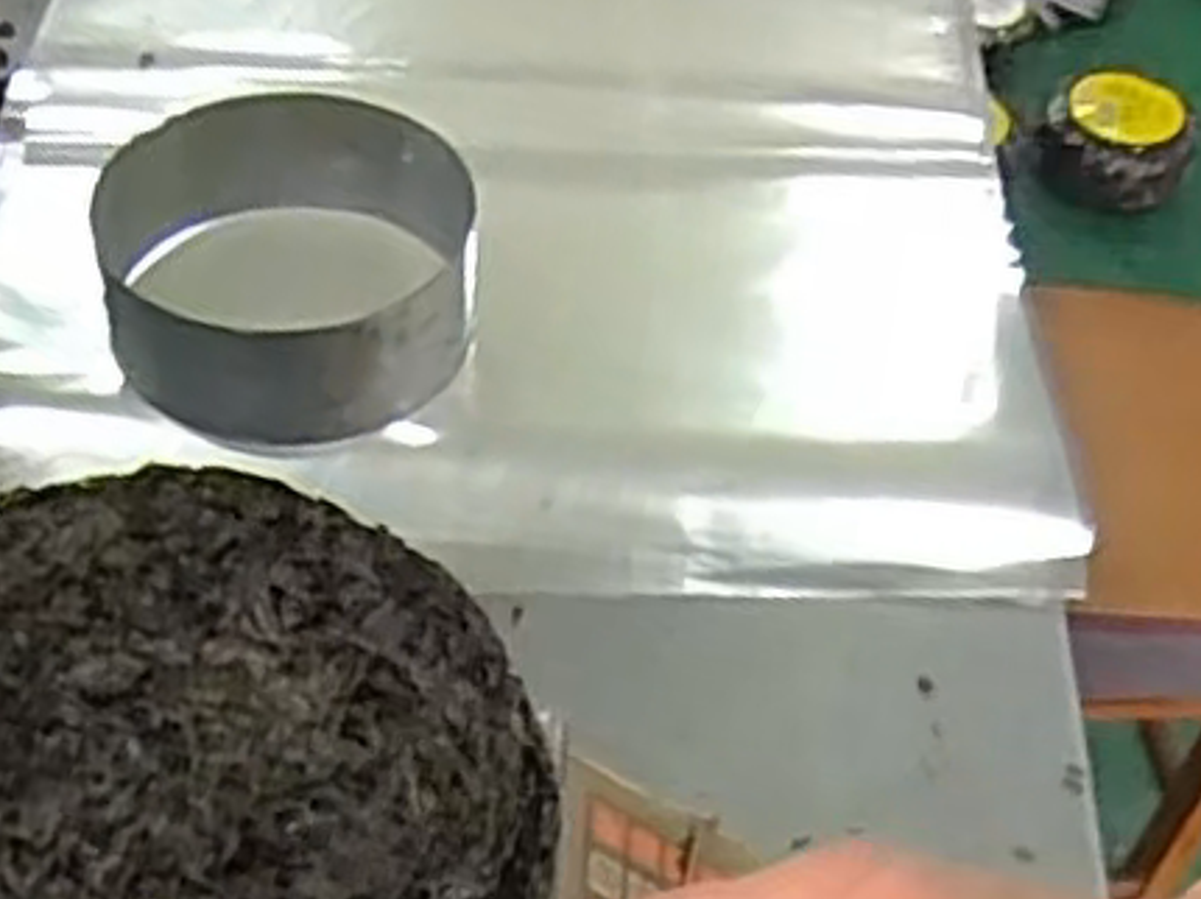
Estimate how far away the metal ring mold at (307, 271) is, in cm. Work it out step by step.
Edge pixels: (94, 254), (476, 254)
Physical size ≈ 19.4 cm
Size in pixels = 476 - 94 = 382 px
Focal length ≈ 1650 px
Distance from the camera = focal length × physical size / size in pixels = 1650 × 19.4 / 382 = 83.8 cm
